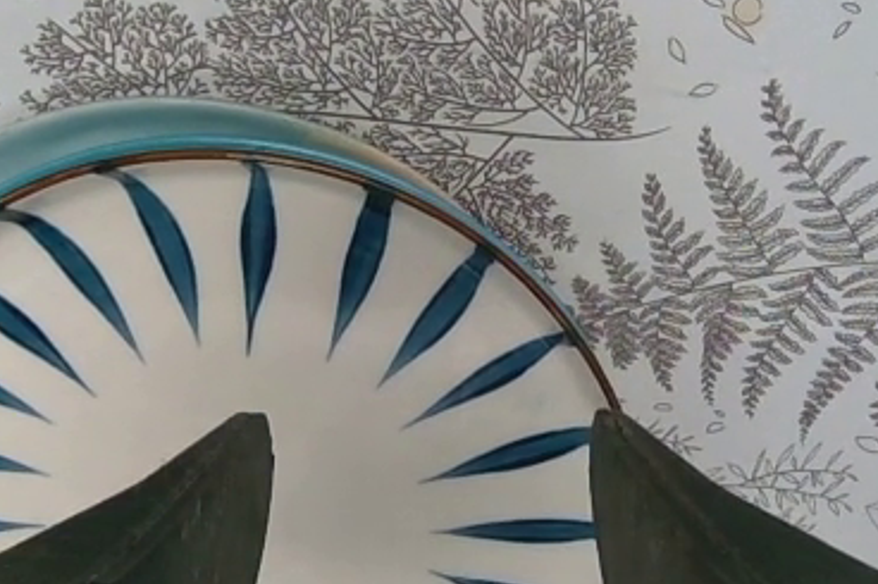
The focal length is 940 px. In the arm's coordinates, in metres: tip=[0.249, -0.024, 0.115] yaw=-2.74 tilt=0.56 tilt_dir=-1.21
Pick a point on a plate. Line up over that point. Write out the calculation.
Plate: pixel (158, 268)
Where the gripper would land: (426, 296)
Error right in the image: about -0.063 m
Error up in the image: about 0.007 m
Image right, in the arm's axes = (cos(yaw), sin(yaw)) = (cos(-2.74), sin(-2.74)) = (-0.920, -0.391)
Image up, in the arm's axes = (-sin(yaw), cos(yaw)) = (0.391, -0.920)
Move = error right * image right + error up * image up = -0.063 * (-0.920, -0.391) + 0.007 * (0.391, -0.920) = (0.061, 0.018) m
New position = tip + move = (0.249, -0.024) + (0.061, 0.018) = (0.310, -0.006) m
Distance to move = sqrt(0.061^2 + 0.018^2) = 0.064 m
Lined up already (within 0.02 m)? 0.064 >= 0.02, so no
